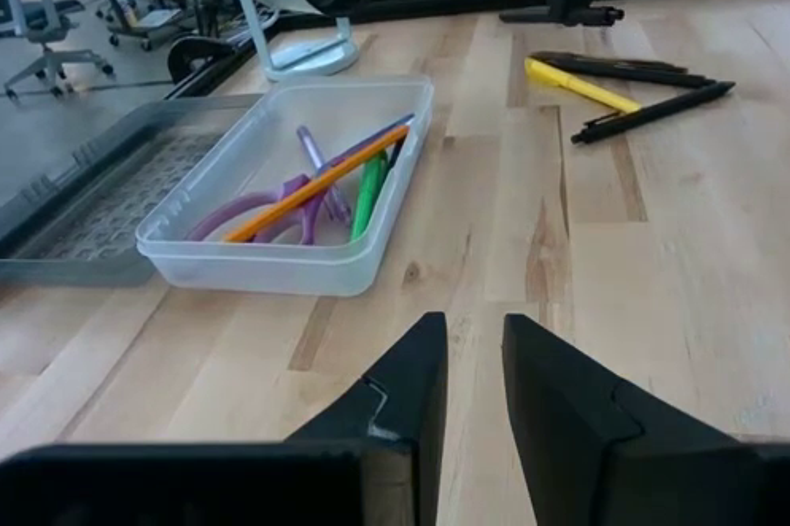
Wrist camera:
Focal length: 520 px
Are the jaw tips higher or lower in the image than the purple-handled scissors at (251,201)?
Lower.
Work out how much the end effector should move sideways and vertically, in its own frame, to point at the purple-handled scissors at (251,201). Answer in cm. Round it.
Left 12 cm; down 3 cm.
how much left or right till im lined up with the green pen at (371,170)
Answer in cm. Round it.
Left 5 cm.
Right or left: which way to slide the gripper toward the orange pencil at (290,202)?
Left.
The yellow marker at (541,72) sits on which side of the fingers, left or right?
Right.
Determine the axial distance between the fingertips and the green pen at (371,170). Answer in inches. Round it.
About 9 in.
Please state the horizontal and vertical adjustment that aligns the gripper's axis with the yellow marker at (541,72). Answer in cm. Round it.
Right 9 cm; up 4 cm.
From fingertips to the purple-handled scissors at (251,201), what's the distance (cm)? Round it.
About 24 cm.
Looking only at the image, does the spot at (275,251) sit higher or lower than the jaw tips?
Higher.
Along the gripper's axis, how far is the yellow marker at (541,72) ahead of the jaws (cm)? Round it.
About 37 cm.
